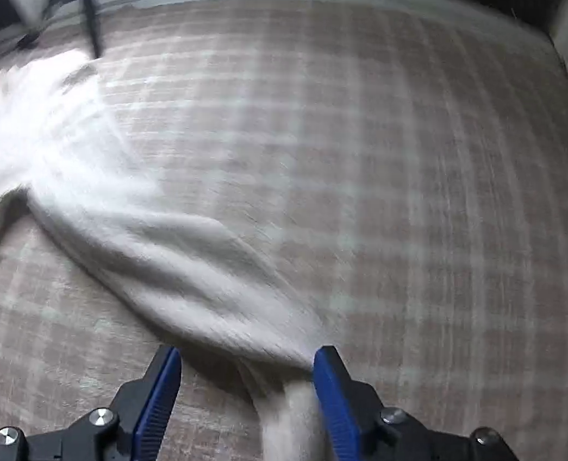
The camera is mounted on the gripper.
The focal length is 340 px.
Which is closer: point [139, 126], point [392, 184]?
point [392, 184]
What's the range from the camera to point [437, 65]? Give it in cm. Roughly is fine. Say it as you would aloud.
thirty-two centimetres
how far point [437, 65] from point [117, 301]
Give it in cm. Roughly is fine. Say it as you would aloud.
forty centimetres
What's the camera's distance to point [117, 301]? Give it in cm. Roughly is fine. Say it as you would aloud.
twenty centimetres
